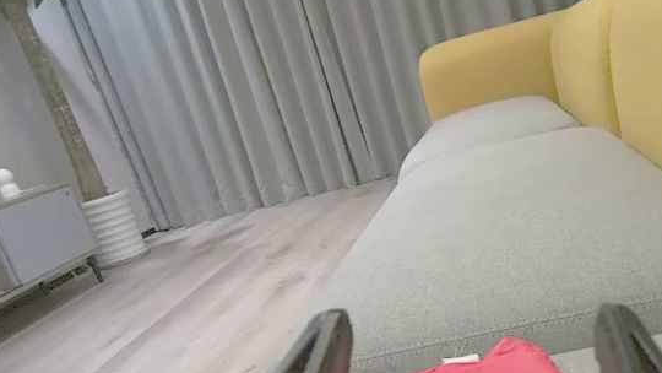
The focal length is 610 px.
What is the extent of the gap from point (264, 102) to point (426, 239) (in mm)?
3183

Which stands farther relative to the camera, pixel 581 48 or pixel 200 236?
pixel 200 236

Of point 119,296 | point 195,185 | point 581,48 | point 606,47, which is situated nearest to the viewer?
point 606,47

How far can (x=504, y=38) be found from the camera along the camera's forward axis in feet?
8.789

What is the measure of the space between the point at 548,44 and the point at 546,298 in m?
2.262

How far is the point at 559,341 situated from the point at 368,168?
3.303 m

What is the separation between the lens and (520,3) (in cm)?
341.7

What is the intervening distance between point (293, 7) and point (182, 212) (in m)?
1.458

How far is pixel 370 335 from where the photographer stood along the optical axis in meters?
0.613

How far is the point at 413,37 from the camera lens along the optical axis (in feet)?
11.833

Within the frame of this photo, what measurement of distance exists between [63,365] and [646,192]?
6.157 feet

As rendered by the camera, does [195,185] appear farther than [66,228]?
Yes

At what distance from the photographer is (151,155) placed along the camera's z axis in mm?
4147

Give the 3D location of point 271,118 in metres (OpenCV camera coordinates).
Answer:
(-0.336, -0.398, 3.911)

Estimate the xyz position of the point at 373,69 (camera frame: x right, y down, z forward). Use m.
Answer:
(0.259, -0.678, 3.699)

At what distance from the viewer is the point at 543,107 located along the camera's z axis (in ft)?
6.914

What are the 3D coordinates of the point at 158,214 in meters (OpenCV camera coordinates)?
(-1.074, 0.194, 4.211)

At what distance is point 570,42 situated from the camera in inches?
77.17

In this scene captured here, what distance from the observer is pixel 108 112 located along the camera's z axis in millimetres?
4152

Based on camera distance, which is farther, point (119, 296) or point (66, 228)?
point (66, 228)

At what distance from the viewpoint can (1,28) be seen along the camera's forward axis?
3.569 m

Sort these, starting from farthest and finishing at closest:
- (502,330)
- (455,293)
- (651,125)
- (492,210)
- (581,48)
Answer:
1. (581,48)
2. (651,125)
3. (492,210)
4. (455,293)
5. (502,330)

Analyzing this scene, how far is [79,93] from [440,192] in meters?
3.331
